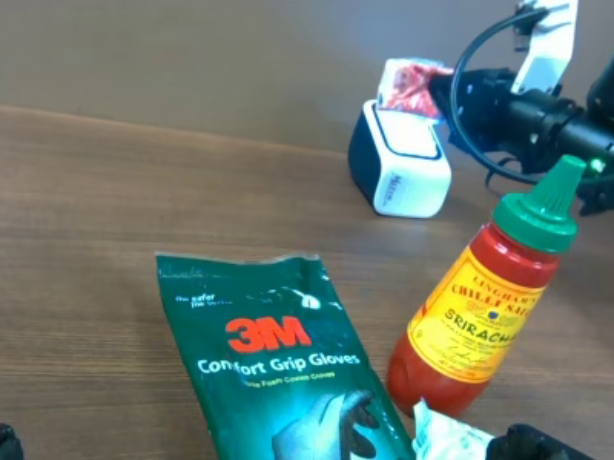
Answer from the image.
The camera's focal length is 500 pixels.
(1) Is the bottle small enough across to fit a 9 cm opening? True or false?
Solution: true
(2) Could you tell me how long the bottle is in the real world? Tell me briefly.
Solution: 18.3 cm or so.
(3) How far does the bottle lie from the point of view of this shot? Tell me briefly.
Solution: About 29.5 cm.
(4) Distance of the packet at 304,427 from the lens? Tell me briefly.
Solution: Depth: 28.2 cm.
